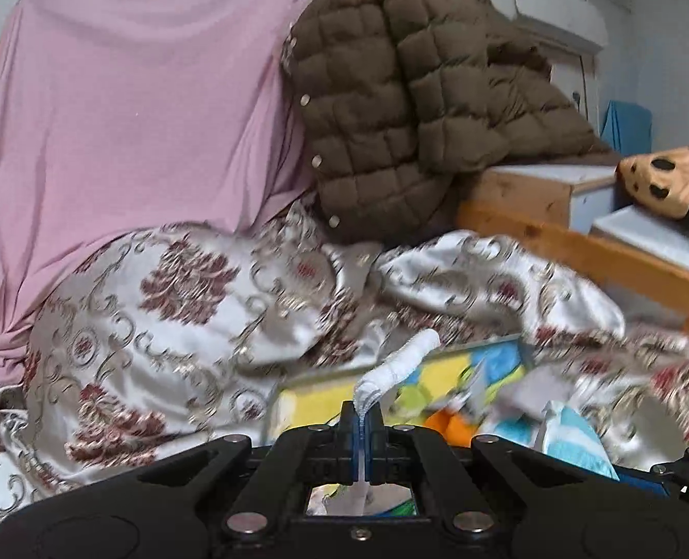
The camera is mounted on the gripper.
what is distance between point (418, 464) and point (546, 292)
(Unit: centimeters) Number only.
52.2
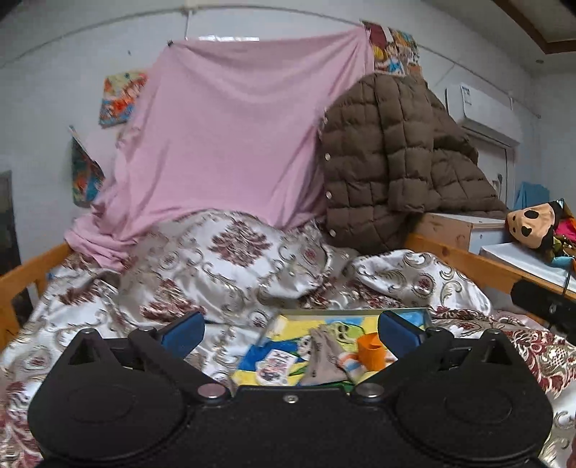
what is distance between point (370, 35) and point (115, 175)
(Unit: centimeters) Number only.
143.3
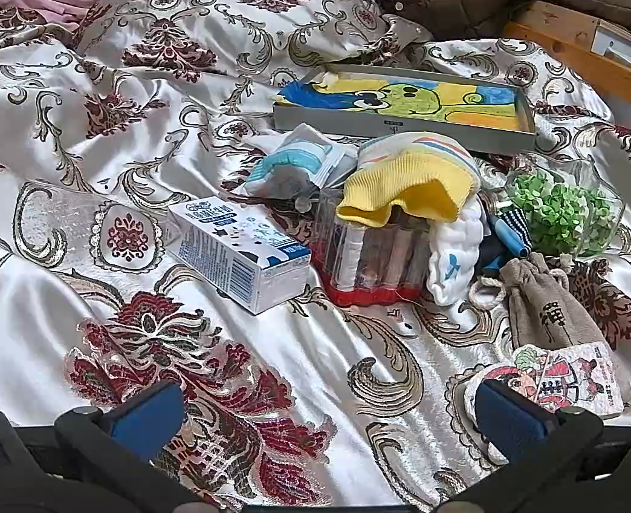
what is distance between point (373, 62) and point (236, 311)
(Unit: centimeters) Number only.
66.3
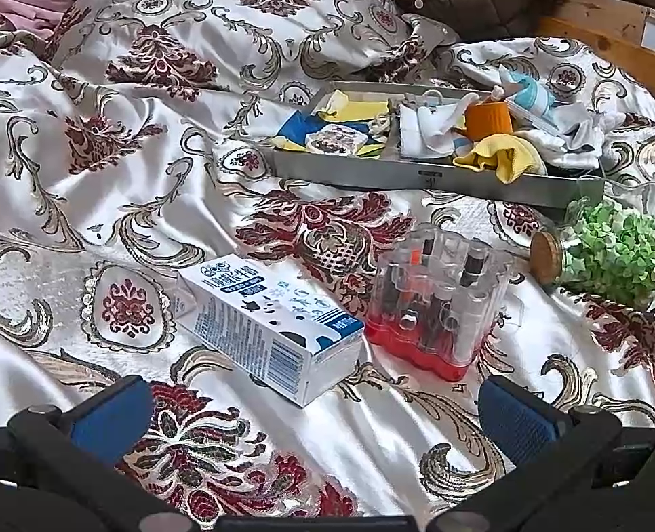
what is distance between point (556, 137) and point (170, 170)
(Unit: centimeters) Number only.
40.8
